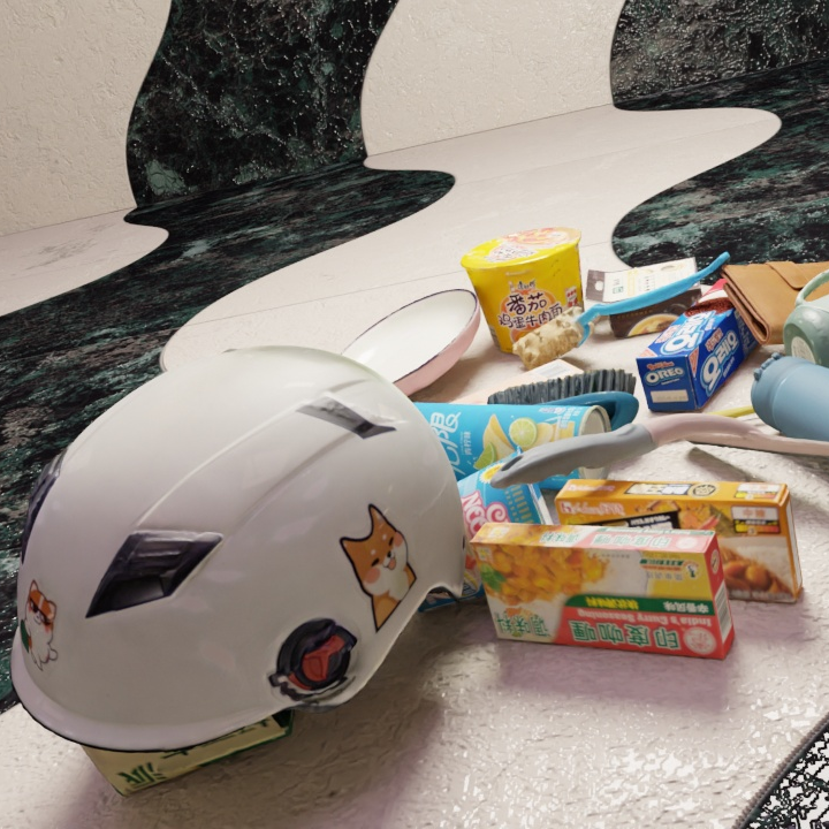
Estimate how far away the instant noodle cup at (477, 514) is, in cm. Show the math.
Opposite edges: (420, 610), (541, 493)
Physical span across the view ≈ 11.7 cm
Apparent span = √((541 - 420)² + (610 - 493)²) = 168 px
Focal length ≈ 1060 px
Distance from the camera = focal length · physical span / apparent span = 1060 · 11.7 / 168 = 73.8 cm
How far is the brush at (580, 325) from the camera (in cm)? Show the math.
Opposite edges: (521, 361), (727, 252)
Physical span across the view ≈ 23.4 cm
Apparent span = √((727 - 521)² + (361 - 252)²) = 233 px
Distance from the camera = focal length · physical span / apparent span = 1060 · 23.4 / 233 = 106.5 cm
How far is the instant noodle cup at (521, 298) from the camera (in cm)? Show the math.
Opposite edges: (469, 279), (580, 232)
Physical span across the view ≈ 13.6 cm
Apparent span = √((580 - 469)² + (279 - 232)²) = 121 px
Distance from the camera = focal length · physical span / apparent span = 1060 · 13.6 / 121 = 119.1 cm
